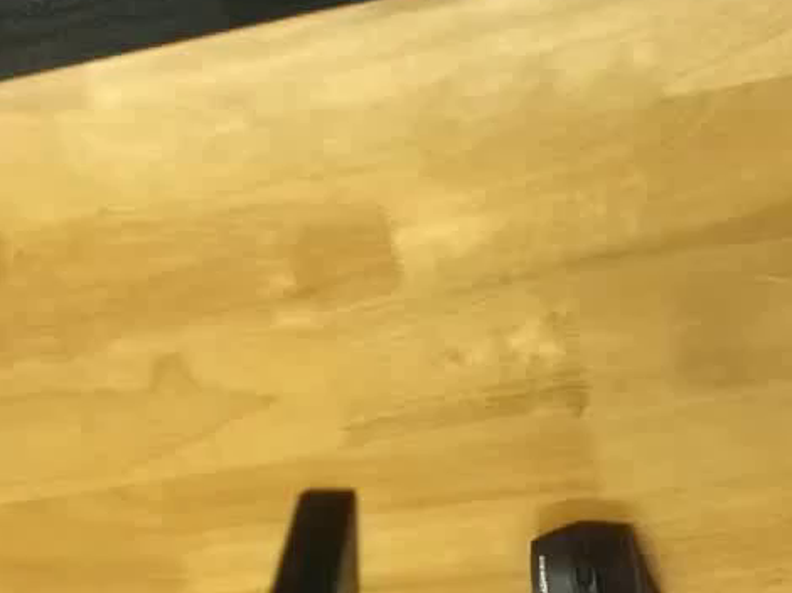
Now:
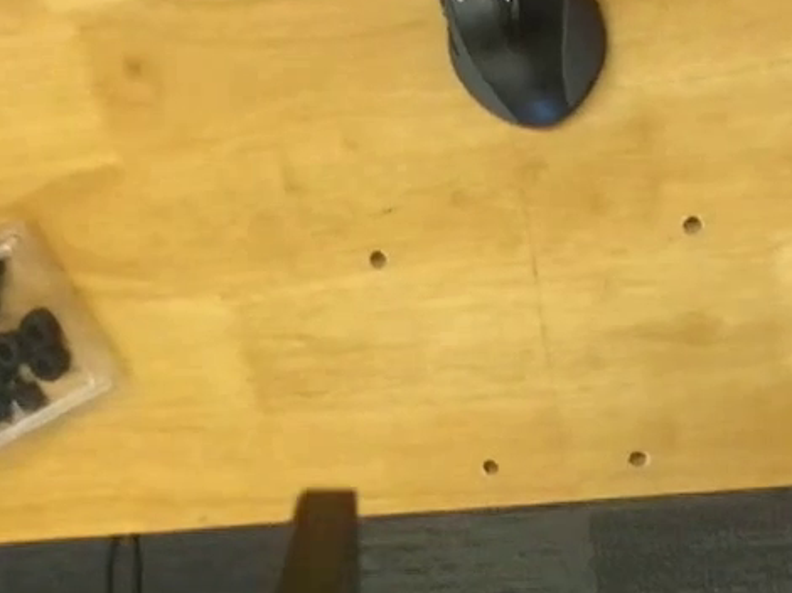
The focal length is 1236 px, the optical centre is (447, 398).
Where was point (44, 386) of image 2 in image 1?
out of view
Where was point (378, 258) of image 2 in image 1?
out of view
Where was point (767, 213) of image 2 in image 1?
out of view
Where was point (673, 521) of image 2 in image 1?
out of view
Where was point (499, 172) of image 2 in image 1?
out of view
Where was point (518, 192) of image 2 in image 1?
out of view
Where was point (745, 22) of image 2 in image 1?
out of view
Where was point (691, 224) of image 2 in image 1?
out of view
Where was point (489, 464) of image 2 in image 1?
out of view
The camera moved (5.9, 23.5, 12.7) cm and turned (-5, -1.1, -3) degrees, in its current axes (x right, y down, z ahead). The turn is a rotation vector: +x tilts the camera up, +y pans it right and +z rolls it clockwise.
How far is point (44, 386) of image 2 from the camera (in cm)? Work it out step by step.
Same point in image 1: out of view, so can't triangulate
Depth ≈ 69.1 cm
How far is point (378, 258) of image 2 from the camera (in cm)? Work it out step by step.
Same point in image 1: out of view, so can't triangulate
Depth ≈ 64.2 cm
